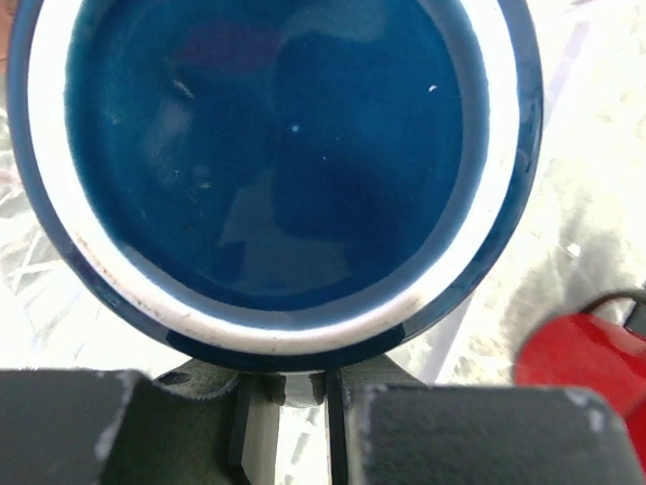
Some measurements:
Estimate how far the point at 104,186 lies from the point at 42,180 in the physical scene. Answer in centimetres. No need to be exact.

1 centimetre

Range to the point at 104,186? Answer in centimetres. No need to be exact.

7 centimetres

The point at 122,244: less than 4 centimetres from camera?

No

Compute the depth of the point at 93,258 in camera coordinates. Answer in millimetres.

72 millimetres

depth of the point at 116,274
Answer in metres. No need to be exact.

0.07 metres

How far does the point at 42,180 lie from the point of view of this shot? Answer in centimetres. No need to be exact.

7 centimetres

